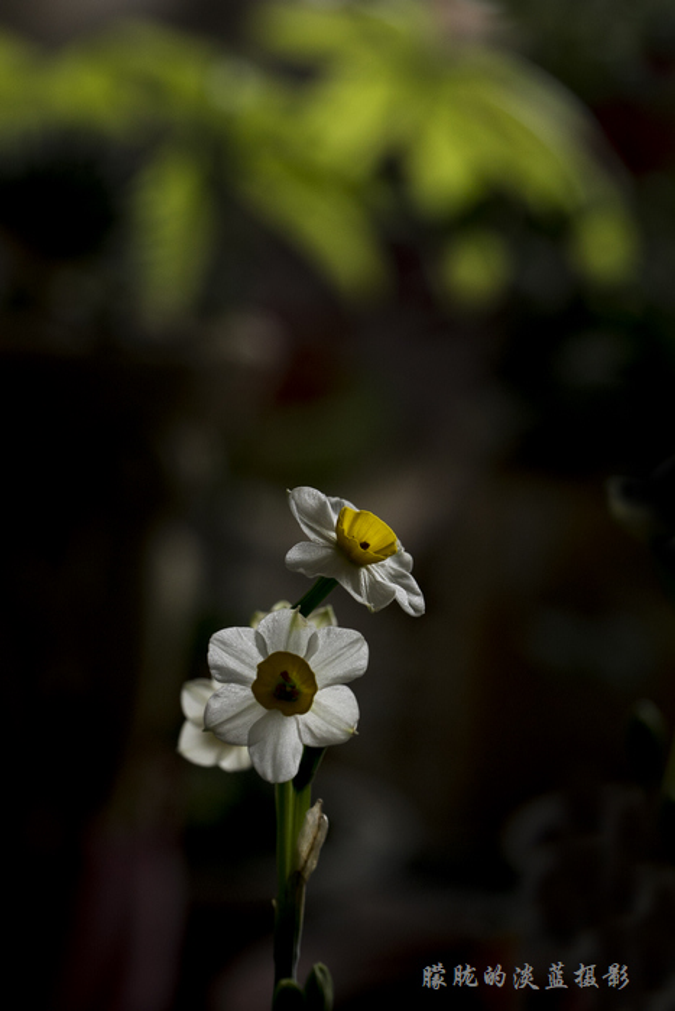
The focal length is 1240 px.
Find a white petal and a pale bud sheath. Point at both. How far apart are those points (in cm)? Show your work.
White petal: pixel (275, 747), depth ≈ 24.8 cm
Pale bud sheath: pixel (311, 841), depth ≈ 26.6 cm
Gap in the image plane ≈ 2.5 cm
Depth gap = 26.6 - 24.8 = 1.8 cm
Distance = √(gap in the image plane² + depth gap²) = √(2.5² + 1.8²) = 3.1 cm
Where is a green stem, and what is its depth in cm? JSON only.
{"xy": [289, 828], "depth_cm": 27.0}
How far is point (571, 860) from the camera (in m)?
0.38
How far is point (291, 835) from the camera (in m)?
0.27
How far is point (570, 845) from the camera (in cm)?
38.6
